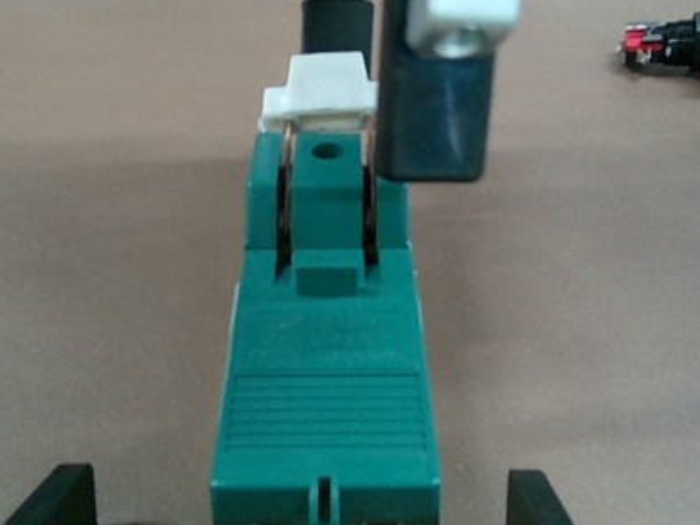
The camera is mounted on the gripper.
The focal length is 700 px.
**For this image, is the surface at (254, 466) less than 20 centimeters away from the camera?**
yes

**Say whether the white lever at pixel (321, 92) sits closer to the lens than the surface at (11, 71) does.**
yes

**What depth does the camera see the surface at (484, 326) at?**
around 20.2 centimeters

